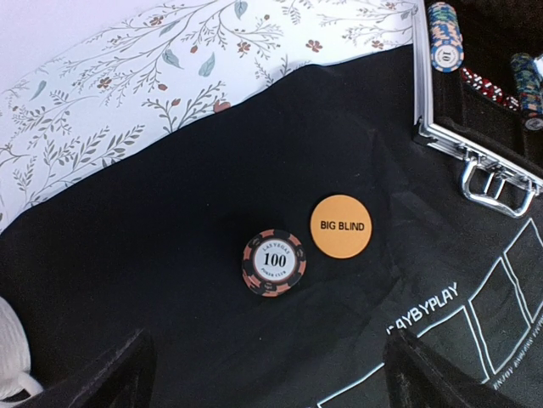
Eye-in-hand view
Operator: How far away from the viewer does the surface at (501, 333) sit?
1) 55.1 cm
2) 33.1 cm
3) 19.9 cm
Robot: 3) 19.9 cm
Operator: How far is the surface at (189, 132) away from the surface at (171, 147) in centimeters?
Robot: 1.9 cm
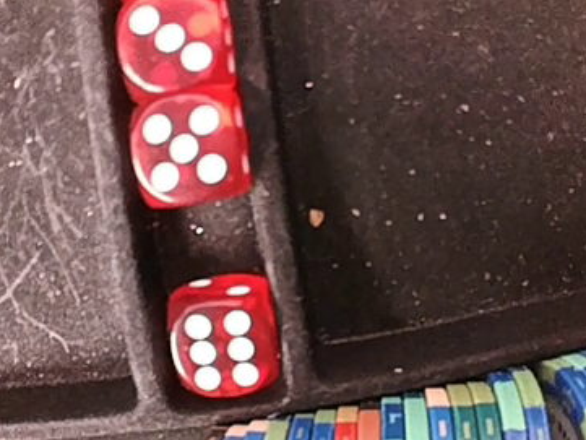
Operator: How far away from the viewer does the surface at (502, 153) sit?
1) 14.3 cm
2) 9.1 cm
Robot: 2) 9.1 cm
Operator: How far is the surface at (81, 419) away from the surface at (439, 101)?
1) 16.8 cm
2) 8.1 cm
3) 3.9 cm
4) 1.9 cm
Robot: 2) 8.1 cm
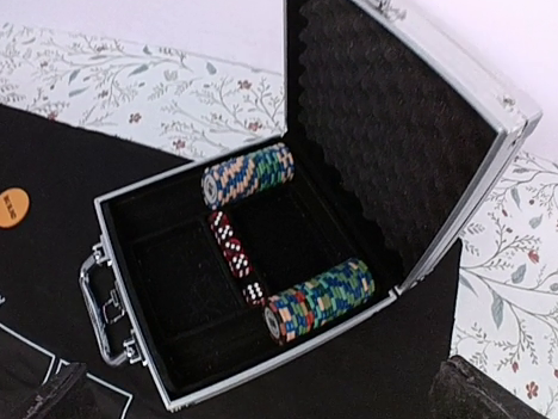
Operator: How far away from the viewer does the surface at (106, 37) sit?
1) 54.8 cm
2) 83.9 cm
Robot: 1) 54.8 cm
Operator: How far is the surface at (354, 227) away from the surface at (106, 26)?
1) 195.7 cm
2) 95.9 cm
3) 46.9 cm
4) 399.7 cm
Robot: 3) 46.9 cm
